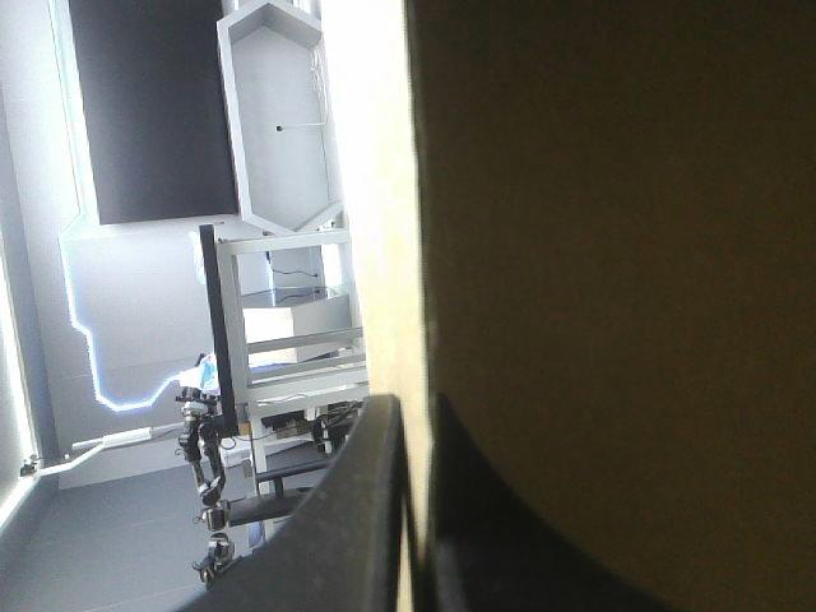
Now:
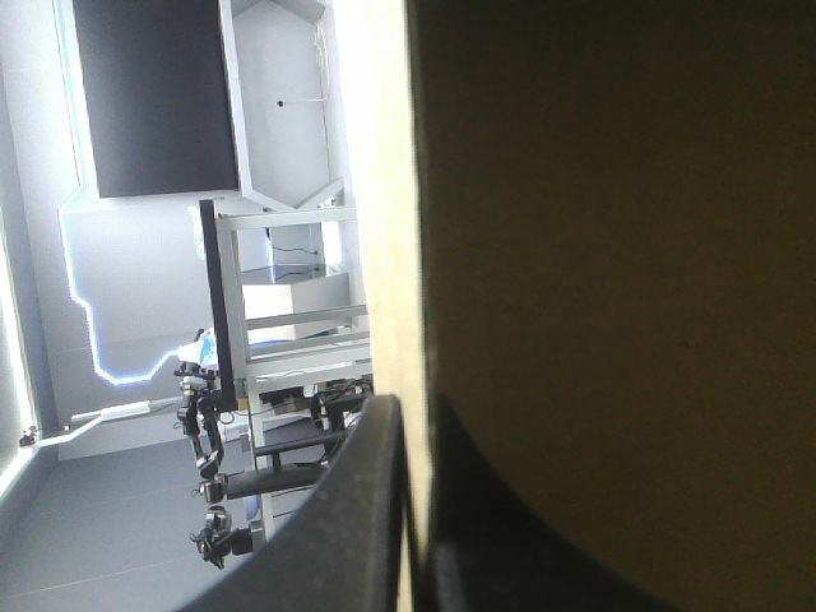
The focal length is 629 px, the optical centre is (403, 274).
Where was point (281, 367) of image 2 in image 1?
[281, 391]
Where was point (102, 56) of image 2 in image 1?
[102, 85]
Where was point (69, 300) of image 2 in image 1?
[70, 327]
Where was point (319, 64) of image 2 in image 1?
[317, 89]
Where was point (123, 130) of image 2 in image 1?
[123, 157]
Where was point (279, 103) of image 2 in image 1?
[278, 128]
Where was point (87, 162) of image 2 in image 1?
[87, 189]
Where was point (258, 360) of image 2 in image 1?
[259, 384]
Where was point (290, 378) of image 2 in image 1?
[290, 401]
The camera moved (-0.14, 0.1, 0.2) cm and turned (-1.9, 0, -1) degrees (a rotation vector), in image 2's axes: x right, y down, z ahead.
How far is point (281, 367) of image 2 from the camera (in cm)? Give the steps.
Same point in image 1: (281, 391)
Lens distortion: small
Without the rotation = (281, 391) rotated by (1.9, 0, 1) degrees = (280, 367)
Shift in x = 280 - 281 = -1 px, too small to triangulate
Depth by eye ≈ 263.2 cm
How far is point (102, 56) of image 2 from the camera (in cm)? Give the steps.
Same point in image 1: (102, 85)
Lens distortion: small
Without the rotation = (102, 85) rotated by (1.9, 0, 1) degrees = (102, 57)
Shift in y = 57 - 56 = 1 px, too small to triangulate
Depth by eye ≈ 336.8 cm
